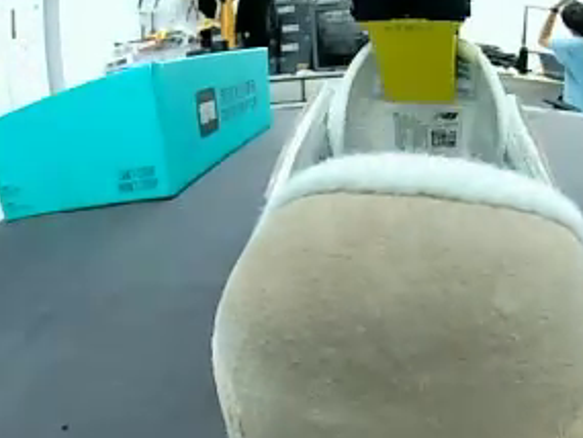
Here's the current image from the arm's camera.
Could you estimate how far the spot at (x=336, y=46) is from the camera? Roughly is fine.
About 261 cm
Tell me the distance from the camera to the spot at (x=438, y=383). Roughly is fine.
About 5 cm
Which one is more in the foreground, the spot at (x=64, y=205) or the spot at (x=211, y=46)?
The spot at (x=64, y=205)
How far away does the spot at (x=111, y=375) sit from the point where this was shot? Roughly is fine.
About 20 cm
